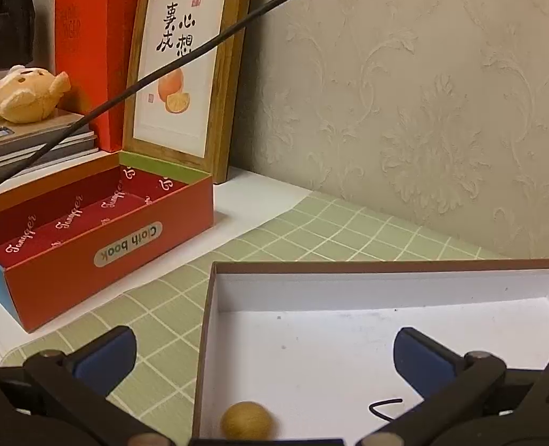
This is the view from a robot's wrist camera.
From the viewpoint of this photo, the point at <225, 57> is 50.3 cm away.
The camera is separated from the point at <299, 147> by 56.2 cm.
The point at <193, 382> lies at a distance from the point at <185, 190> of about 20.1 cm.
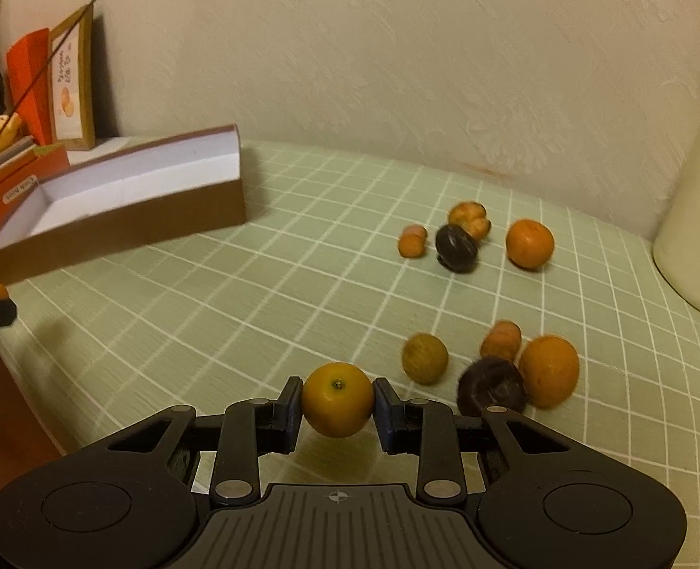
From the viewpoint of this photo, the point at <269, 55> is 44.0 cm away.
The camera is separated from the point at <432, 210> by 34.8 cm.
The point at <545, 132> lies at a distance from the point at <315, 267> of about 33.1 cm.
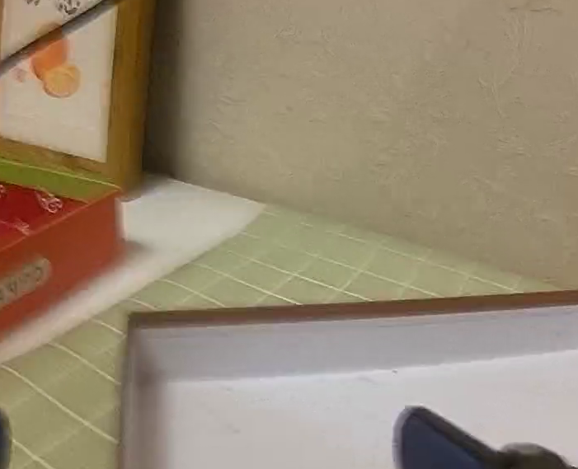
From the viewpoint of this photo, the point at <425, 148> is 50.3 cm away.
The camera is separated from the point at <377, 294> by 43.4 cm.
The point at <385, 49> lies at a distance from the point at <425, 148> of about 8.9 cm.
